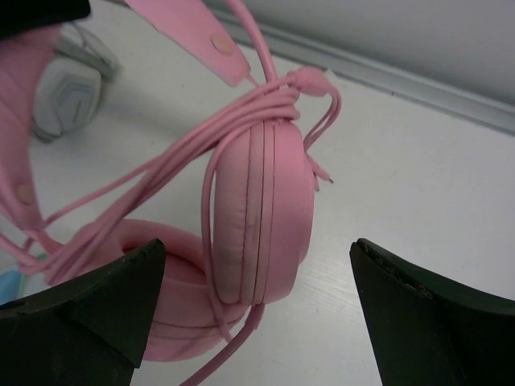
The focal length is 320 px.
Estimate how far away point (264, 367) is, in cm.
42.4
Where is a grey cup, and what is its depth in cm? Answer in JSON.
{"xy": [68, 80], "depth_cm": 41.8}
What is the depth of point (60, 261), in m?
0.16
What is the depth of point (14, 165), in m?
0.16
